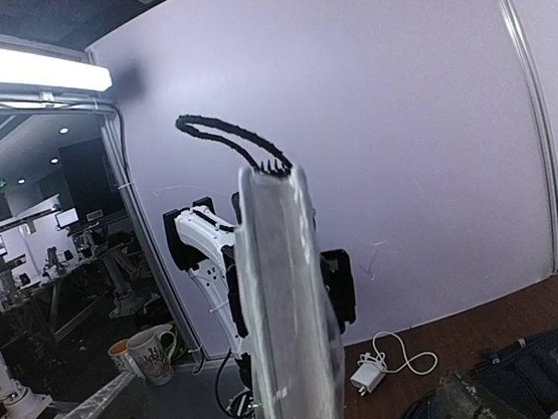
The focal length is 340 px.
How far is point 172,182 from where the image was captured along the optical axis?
2.572 ft

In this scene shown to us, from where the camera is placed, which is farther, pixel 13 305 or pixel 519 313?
pixel 13 305

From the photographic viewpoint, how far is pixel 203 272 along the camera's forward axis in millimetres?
599

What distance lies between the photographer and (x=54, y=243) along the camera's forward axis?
11.209 ft

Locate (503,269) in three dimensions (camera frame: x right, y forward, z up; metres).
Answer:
(0.560, 0.717, -0.150)

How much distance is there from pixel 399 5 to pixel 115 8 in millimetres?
2733

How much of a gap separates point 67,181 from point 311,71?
692mm

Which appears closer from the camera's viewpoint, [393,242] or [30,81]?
[30,81]

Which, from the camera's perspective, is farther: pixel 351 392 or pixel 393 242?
pixel 393 242

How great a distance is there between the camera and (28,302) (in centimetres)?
268.7

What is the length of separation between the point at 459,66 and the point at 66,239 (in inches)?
167.95

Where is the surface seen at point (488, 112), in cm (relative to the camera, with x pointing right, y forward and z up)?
(47.1, 64.9, 22.2)

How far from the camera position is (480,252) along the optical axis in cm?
71.8

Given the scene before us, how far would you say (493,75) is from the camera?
2.059 ft

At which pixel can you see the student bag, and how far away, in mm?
[520,396], 347 mm

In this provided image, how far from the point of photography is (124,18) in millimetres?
2603

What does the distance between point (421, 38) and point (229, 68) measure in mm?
428

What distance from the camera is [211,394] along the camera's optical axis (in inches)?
28.43
